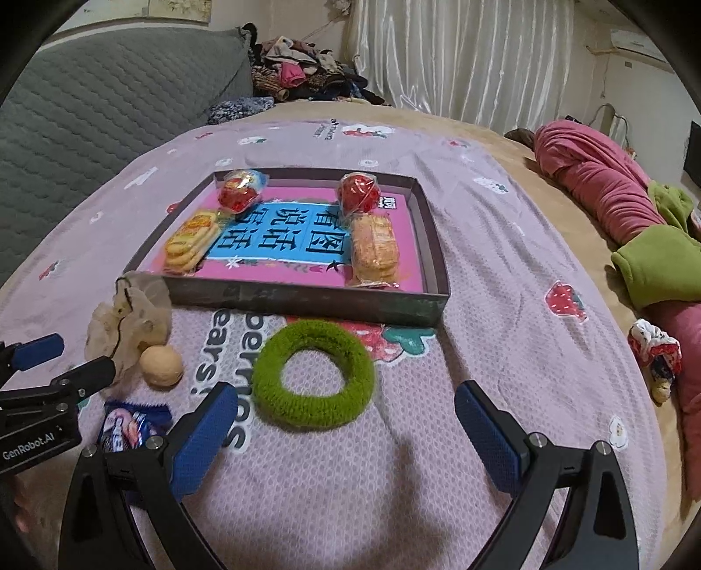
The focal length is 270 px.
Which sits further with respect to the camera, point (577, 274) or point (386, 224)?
point (577, 274)

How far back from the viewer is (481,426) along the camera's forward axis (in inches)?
3.29

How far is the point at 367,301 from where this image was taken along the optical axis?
0.661 ft

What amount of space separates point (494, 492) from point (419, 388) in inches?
3.57

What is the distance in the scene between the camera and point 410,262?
260 mm

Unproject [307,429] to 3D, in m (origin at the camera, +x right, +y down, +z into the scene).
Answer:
(-0.024, 0.073, 0.147)

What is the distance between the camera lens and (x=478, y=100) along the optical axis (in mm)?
1737

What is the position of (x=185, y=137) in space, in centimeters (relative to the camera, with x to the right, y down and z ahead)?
(-50.6, -52.7, 59.9)

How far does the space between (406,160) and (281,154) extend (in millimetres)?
234

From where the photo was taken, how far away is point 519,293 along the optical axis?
0.773 feet

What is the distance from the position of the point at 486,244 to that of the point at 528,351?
15.7cm

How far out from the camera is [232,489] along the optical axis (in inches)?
4.58

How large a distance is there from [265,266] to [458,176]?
1.276 feet

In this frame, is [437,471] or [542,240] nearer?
[437,471]

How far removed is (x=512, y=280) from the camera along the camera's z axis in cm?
25.0

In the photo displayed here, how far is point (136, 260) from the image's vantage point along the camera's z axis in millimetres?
217

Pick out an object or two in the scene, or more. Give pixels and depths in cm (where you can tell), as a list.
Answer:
- round tan walnut (161,366): 15.0 cm
- fuzzy green ring scrunchie (313,379)
